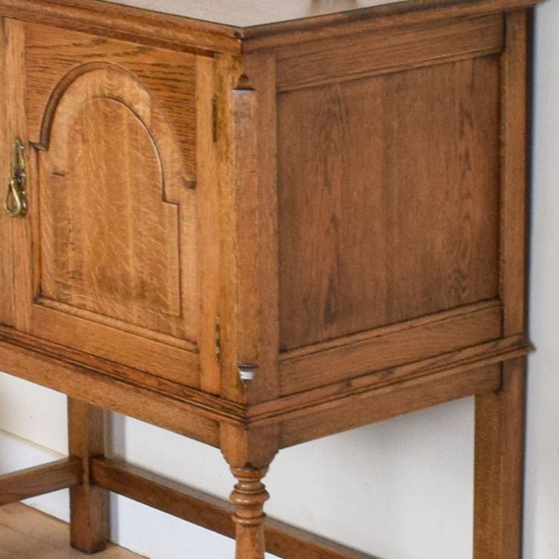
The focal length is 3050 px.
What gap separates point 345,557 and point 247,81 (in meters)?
1.32

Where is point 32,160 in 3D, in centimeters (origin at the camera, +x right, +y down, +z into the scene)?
(-36, -17, 440)

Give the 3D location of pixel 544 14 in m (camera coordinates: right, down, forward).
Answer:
(0.38, -0.38, 4.37)

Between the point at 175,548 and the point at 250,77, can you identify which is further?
the point at 175,548

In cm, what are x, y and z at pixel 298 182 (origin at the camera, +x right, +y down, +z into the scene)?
(2, -13, 396)

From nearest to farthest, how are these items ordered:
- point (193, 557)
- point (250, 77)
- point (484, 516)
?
point (250, 77), point (484, 516), point (193, 557)

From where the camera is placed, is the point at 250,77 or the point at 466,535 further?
the point at 466,535

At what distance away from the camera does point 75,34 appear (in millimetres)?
4215

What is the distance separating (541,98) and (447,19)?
35 centimetres

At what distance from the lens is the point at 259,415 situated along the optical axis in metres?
4.01

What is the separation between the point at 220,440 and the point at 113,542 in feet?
6.30

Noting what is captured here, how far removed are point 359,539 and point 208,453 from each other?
51 cm

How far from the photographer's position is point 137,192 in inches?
164

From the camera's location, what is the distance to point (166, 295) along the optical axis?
163 inches

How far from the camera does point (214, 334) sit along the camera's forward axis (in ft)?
13.2

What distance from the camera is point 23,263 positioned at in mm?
4508

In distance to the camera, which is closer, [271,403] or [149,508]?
[271,403]

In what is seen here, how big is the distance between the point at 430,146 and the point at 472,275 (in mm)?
263

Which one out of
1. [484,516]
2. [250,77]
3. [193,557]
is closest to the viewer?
[250,77]

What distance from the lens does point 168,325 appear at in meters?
4.17

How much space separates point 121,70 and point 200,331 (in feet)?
1.21

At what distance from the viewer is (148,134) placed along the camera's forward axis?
13.4 ft

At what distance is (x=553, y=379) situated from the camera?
4.55 meters
